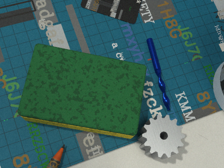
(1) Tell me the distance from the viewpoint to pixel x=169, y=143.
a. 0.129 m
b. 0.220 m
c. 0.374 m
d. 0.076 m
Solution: b
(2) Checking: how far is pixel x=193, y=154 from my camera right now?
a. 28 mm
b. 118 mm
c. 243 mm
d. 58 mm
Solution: c
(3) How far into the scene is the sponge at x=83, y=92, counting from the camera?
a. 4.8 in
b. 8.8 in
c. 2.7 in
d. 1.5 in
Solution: b
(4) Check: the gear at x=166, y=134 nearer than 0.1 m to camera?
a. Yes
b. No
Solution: b
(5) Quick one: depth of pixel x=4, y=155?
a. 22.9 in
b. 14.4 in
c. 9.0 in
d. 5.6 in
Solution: c
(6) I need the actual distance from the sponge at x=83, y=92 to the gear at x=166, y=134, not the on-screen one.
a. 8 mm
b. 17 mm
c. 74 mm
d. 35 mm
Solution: c
